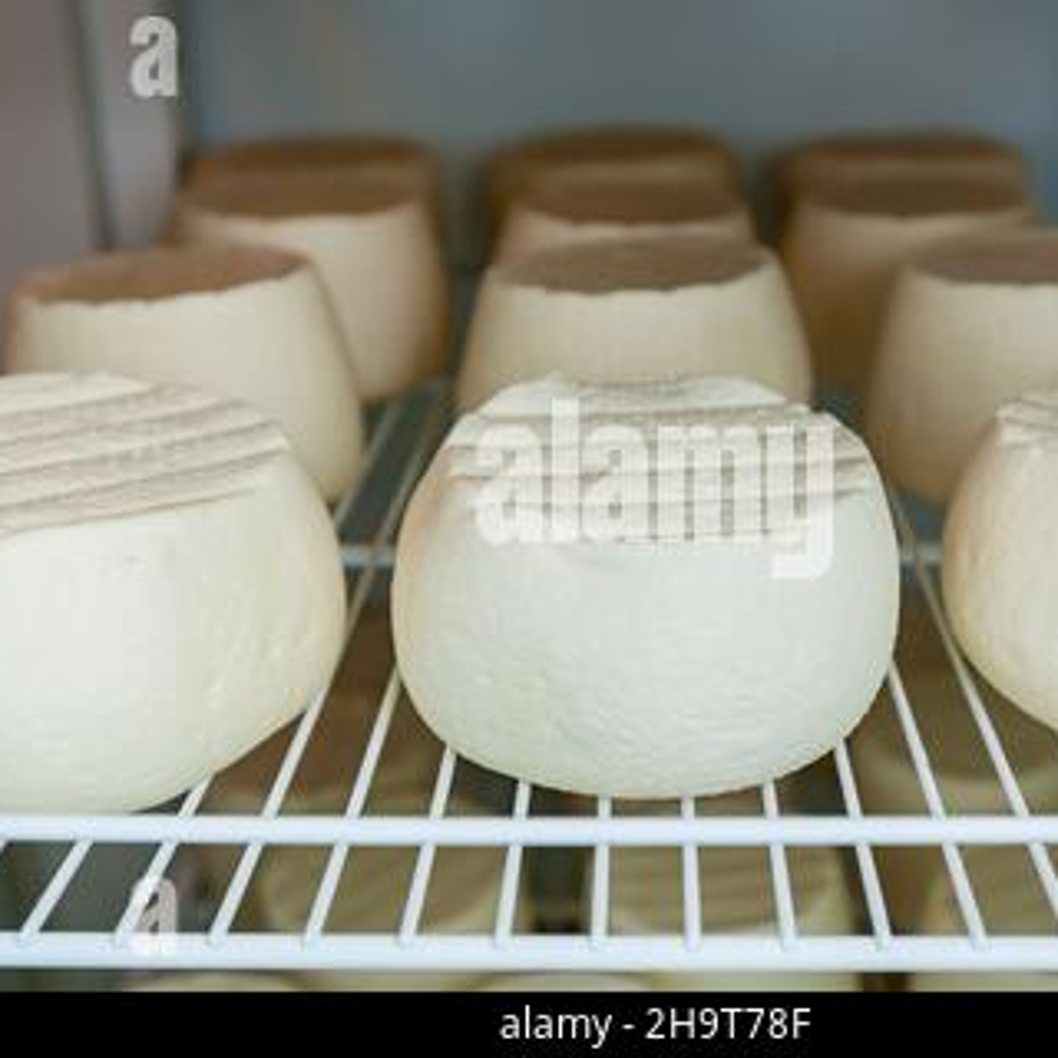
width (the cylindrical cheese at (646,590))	0.128 m
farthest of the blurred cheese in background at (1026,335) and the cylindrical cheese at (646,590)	The blurred cheese in background
